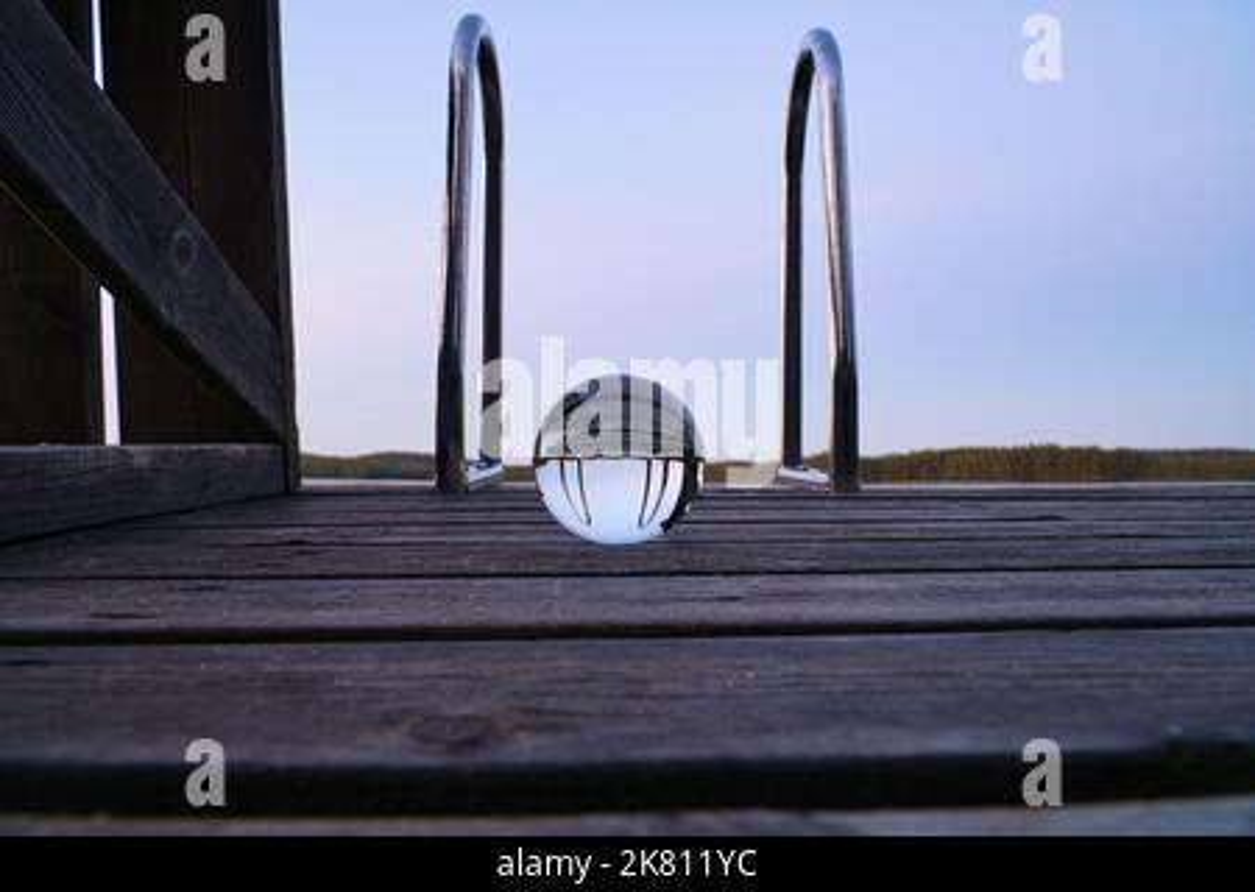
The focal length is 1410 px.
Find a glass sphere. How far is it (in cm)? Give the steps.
Location: (620, 461)
Edge pixels: (598, 542), (642, 380)
Apparent size = √((642 − 598)² + (542 − 380)²) = 168 px
Physical size ≈ 8.0 cm
Depth = focal length × physical size ÷ apparent size = 1410 × 8.0 ÷ 168 = 67.1 cm
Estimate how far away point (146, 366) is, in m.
0.997
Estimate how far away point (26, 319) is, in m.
0.924
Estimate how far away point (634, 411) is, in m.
0.659
